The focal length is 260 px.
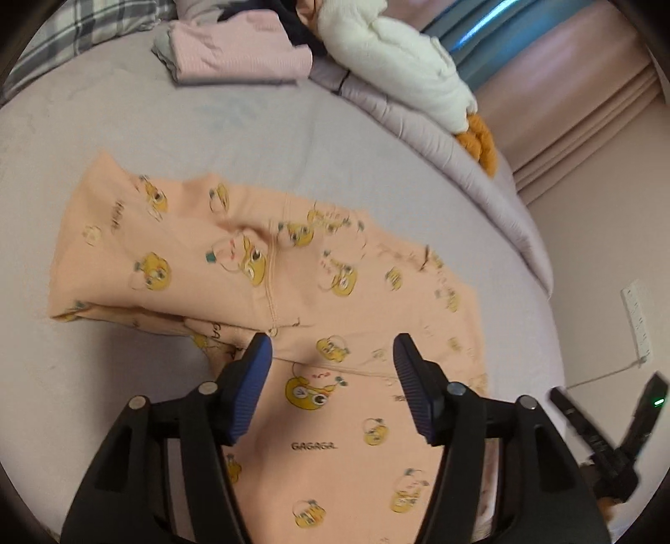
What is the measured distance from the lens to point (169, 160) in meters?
0.184

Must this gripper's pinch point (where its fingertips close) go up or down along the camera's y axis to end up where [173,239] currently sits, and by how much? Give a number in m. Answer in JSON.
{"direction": "up", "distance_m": 0.055}

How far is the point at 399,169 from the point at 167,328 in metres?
0.437

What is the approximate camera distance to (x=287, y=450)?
0.134 meters

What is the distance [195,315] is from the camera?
12.7 centimetres

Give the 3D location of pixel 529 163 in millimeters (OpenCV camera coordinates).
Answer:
(1217, -694, 1163)

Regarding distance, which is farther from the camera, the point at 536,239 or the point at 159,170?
the point at 536,239

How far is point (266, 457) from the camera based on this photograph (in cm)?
12.5

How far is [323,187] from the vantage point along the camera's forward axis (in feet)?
0.926

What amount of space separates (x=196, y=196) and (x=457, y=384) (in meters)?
0.204

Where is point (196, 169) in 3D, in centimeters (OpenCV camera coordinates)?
(-12.9, -9.6, 19.7)

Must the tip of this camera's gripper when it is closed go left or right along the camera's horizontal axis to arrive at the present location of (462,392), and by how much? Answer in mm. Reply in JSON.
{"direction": "right", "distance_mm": 41}

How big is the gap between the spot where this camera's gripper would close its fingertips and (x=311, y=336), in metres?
0.061

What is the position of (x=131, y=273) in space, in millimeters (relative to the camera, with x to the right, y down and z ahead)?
(-116, 0, 112)

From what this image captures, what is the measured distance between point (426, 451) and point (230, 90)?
50.4cm

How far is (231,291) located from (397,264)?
0.642ft

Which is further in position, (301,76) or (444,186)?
(444,186)

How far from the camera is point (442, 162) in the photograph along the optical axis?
0.540 metres

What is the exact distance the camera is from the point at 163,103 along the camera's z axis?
0.204m

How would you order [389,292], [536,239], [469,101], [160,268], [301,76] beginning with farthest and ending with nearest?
[536,239] > [469,101] > [301,76] > [389,292] > [160,268]

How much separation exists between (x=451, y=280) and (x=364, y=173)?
0.655 ft

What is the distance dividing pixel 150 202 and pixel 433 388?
8.38 inches

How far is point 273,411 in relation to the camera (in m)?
0.144

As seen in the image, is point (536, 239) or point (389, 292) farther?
point (536, 239)

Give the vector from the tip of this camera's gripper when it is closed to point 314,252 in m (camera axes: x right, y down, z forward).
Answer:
(-0.016, -0.050, 0.062)

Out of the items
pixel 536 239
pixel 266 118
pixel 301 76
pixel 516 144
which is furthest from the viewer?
pixel 516 144

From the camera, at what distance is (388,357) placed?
0.218 m
